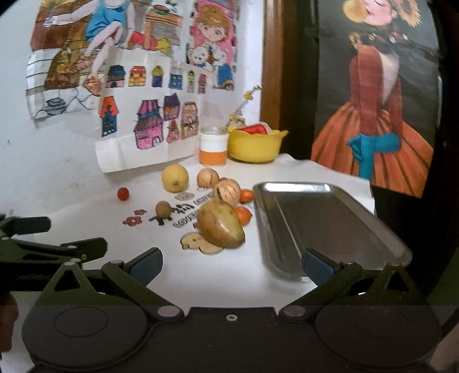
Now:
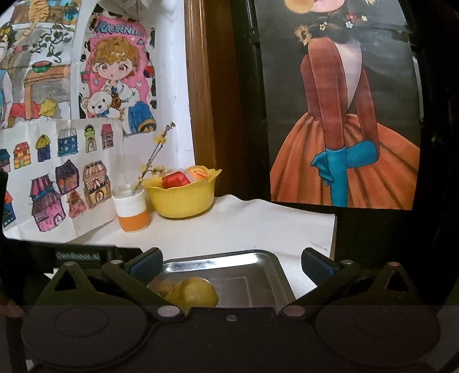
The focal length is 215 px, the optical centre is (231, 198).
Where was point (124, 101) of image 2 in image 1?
[216, 60]
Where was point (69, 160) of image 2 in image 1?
[175, 93]
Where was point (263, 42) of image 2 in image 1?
[322, 38]
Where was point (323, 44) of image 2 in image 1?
[370, 51]
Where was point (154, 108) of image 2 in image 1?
[234, 72]
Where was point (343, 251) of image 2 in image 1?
hidden
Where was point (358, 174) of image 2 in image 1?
[383, 159]
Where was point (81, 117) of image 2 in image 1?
[186, 62]
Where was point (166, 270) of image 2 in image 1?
[264, 188]
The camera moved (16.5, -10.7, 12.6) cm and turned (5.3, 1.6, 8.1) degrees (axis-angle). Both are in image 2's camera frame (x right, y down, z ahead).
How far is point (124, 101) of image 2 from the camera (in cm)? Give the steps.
Same point in image 1: (216, 60)
Lens distortion: too large to triangulate
Depth ≈ 47.7 cm
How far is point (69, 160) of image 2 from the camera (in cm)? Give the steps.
Same point in image 1: (175, 93)
Lens distortion: too large to triangulate
Depth ≈ 35.6 cm
